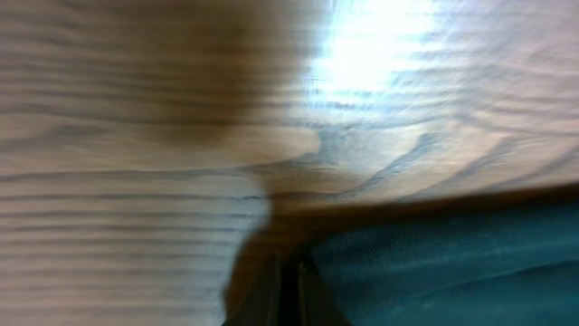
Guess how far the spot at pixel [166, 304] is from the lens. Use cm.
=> 12.8 cm.
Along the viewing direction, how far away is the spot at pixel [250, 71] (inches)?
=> 3.6 in.
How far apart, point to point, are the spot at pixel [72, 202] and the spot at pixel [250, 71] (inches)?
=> 3.2 in.
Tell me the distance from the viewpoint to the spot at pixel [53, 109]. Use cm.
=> 9.3 cm.
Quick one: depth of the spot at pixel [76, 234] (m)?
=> 0.112 m.
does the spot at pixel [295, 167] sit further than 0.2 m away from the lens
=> No.
